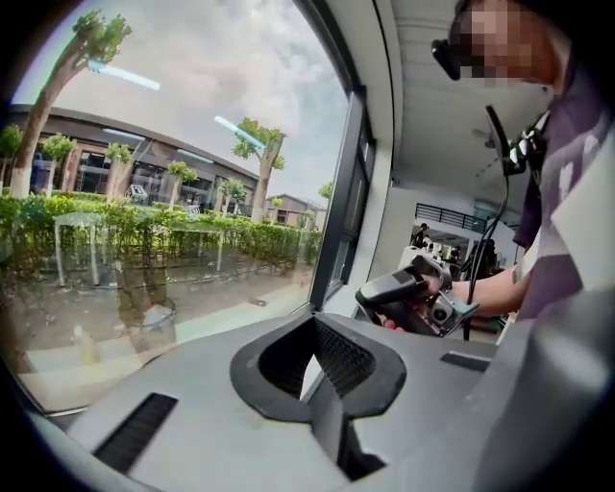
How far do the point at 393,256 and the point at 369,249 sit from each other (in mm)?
267

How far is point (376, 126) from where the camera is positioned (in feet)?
4.204

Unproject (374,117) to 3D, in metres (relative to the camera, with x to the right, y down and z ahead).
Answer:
(0.684, -1.339, 1.168)

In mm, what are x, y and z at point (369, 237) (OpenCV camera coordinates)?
(646, -68, 1497)

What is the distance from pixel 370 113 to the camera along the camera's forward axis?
3.715ft

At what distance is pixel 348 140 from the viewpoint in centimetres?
86.9

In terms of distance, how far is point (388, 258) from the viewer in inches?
56.30

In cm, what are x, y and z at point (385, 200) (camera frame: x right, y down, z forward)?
(82.7, -47.6, 143.5)

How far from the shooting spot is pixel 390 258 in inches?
55.94

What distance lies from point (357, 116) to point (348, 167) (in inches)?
18.05

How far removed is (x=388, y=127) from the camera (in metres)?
1.246

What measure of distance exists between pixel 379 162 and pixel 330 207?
3.681 ft

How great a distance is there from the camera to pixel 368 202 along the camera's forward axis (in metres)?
1.511

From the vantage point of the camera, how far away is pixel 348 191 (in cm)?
88.3

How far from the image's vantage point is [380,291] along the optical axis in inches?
5.83
